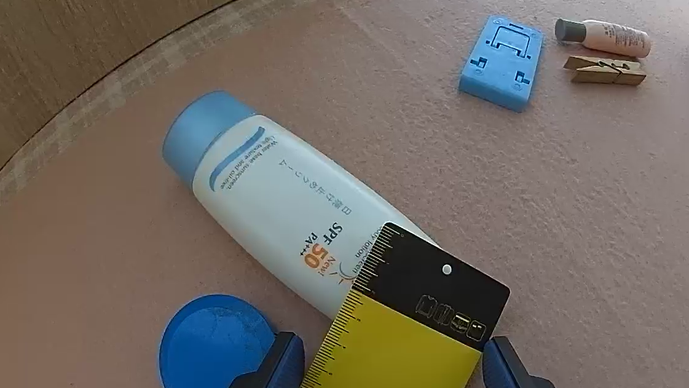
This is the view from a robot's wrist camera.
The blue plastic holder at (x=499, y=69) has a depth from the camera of 18.2 cm.
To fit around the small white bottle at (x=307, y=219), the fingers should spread 4.6 cm.
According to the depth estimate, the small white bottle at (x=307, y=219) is 12.6 cm from the camera.
